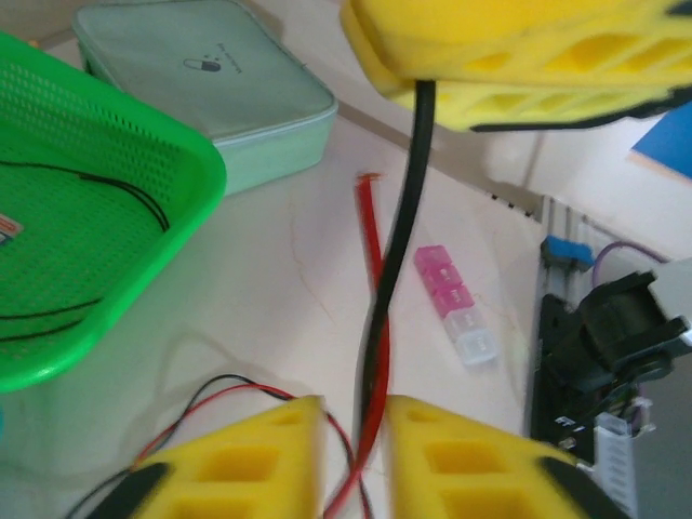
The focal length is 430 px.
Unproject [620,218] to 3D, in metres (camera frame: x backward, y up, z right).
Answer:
(-0.668, 0.063, 0.433)

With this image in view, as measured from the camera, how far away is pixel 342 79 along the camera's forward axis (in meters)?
0.681

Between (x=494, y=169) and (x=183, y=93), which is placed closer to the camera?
(x=183, y=93)

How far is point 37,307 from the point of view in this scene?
0.351 m

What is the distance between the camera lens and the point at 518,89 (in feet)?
0.223

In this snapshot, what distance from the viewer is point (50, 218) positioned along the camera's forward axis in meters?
0.399

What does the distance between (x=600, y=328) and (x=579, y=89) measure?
15.04 inches

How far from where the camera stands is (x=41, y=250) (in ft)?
1.245

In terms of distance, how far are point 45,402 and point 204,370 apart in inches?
4.56

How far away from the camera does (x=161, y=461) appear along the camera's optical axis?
6.5 cm

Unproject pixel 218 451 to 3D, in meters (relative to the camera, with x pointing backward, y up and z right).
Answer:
(-0.069, -0.032, -0.021)

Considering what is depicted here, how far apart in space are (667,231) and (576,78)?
2.456 ft

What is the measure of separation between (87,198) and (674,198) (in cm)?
76.6

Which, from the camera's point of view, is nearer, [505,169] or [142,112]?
[142,112]

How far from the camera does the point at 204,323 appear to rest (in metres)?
0.391

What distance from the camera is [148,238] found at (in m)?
0.418

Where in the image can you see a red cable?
(371, 233)

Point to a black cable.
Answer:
(416, 162)
